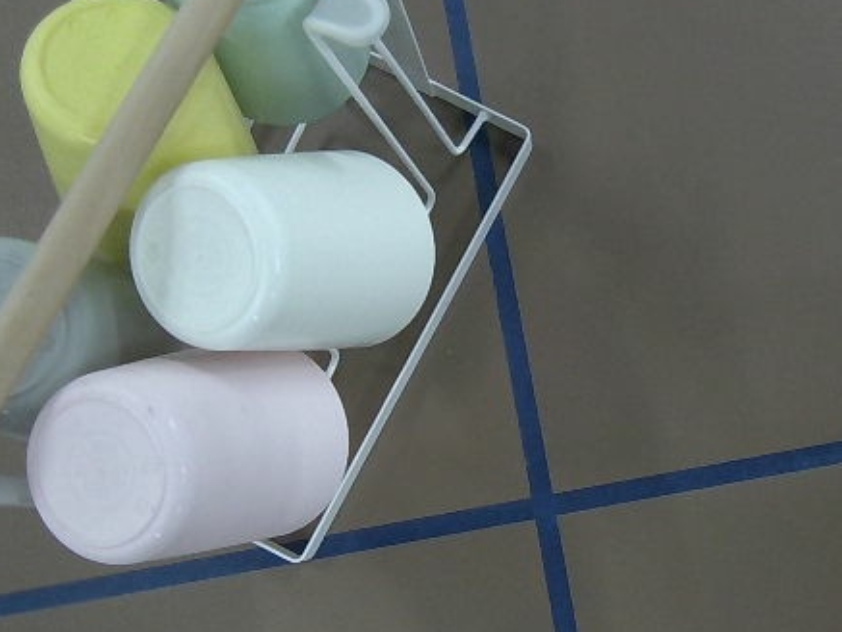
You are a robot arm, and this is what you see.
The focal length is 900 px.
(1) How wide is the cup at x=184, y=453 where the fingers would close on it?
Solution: 6.1 cm
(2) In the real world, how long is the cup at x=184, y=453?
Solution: 10.0 cm
